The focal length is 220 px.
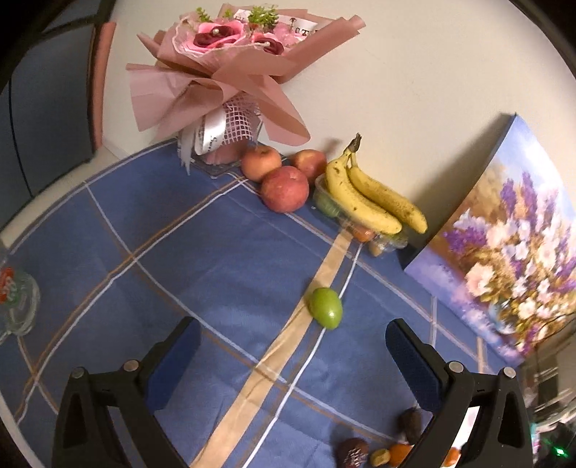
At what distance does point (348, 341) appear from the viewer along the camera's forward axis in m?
0.25

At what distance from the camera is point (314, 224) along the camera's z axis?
1.228 feet

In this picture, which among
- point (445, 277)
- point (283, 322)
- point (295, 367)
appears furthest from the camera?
point (445, 277)

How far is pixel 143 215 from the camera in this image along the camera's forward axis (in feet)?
0.87

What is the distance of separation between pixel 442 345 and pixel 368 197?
308mm

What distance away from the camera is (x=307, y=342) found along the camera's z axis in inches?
9.29

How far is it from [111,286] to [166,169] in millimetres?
231

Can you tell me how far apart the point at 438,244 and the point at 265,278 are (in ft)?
1.02

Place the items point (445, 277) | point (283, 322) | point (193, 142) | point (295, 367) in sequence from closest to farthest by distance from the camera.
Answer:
point (295, 367), point (283, 322), point (193, 142), point (445, 277)

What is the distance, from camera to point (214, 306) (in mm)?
228

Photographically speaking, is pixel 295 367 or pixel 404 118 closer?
pixel 295 367

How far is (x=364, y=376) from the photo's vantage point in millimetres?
226

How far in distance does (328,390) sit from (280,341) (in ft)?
0.27

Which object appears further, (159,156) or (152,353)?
(159,156)

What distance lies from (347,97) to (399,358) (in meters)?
0.43

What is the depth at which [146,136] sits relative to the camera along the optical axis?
0.61m

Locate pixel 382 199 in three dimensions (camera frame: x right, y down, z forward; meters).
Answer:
(0.163, -0.062, 0.360)

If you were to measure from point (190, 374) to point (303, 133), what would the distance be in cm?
29.9

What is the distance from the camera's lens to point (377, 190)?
36.0 centimetres

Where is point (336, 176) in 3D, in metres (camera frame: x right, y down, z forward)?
(0.080, -0.096, 0.353)

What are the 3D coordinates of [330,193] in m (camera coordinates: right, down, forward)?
(0.069, -0.066, 0.356)

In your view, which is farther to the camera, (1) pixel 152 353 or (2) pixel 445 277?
(2) pixel 445 277

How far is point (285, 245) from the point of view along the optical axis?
0.32 m
